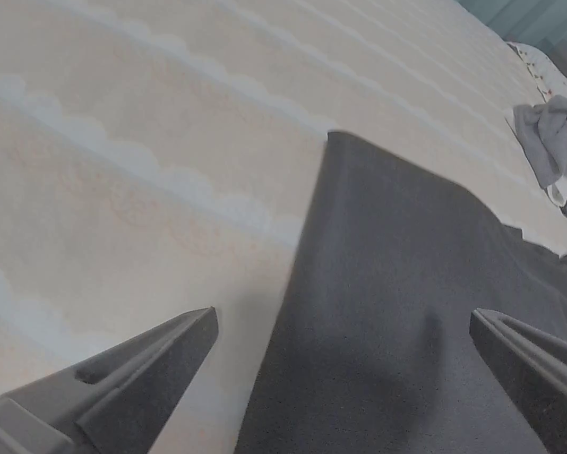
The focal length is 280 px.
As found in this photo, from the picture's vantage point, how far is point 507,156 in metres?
0.266

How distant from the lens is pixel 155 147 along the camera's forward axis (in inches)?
4.94

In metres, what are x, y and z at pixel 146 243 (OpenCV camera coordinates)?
(-0.056, 0.008, 0.111)

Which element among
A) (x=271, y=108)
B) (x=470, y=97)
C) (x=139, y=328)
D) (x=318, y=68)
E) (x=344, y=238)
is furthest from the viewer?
(x=470, y=97)

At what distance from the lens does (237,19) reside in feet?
0.581

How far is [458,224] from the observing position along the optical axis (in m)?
0.154

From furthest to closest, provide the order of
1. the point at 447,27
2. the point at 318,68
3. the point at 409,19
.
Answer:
the point at 447,27 > the point at 409,19 > the point at 318,68

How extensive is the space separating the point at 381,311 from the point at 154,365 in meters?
0.091

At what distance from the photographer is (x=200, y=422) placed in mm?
93

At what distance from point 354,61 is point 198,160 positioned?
17.4cm

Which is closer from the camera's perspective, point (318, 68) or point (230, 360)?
point (230, 360)

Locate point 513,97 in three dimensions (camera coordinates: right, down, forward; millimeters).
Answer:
(464, -256, 397)

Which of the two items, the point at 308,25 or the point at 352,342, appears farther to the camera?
the point at 308,25

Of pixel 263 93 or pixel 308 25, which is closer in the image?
pixel 263 93

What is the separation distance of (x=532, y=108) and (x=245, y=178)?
48.6 cm

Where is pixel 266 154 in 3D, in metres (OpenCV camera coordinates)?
(-0.010, -0.038, 0.146)

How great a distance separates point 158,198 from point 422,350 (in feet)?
0.446

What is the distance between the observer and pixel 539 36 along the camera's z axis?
870 mm

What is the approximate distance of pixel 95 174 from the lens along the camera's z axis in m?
0.112

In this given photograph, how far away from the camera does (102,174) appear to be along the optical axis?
0.370 feet

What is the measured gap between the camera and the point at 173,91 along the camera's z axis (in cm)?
13.8

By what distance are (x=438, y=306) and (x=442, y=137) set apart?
0.557 ft

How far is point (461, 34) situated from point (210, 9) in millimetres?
609
